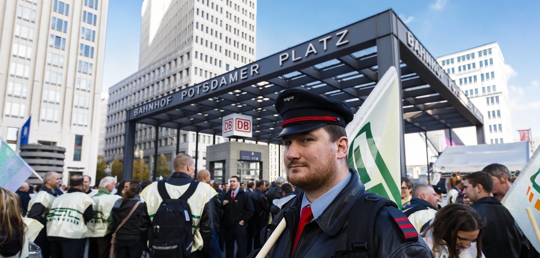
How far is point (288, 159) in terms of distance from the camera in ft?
5.22

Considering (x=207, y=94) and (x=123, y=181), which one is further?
(x=207, y=94)

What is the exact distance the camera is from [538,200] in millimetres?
3184

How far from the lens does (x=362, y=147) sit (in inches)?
97.6

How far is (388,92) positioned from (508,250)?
2.03 metres

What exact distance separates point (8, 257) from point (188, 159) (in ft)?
7.15

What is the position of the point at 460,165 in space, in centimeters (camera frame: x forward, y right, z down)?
(1294, 687, 131)

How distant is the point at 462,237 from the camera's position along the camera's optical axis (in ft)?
9.02

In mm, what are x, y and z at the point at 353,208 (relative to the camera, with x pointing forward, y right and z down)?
(1391, 323, 309)

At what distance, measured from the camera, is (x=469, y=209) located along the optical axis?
9.31 feet

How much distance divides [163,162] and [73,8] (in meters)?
30.9

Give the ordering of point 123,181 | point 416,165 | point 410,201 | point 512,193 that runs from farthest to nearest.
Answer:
point 416,165
point 123,181
point 410,201
point 512,193

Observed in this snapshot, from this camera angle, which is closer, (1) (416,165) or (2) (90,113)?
(1) (416,165)

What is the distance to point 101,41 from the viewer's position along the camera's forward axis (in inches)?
2233

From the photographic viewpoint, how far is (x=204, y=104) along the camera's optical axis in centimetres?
2041

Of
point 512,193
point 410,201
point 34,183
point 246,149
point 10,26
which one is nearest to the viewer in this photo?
point 512,193

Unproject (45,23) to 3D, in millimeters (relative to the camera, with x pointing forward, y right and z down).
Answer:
(50531, -31662, -14880)

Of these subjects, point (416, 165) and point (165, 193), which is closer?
point (165, 193)

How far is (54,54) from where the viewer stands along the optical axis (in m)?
51.1

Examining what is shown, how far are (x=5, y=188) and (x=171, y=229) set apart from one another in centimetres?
168

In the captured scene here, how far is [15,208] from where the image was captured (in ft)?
10.9

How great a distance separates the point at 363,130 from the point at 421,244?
1307mm

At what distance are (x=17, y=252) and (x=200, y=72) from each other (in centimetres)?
7061
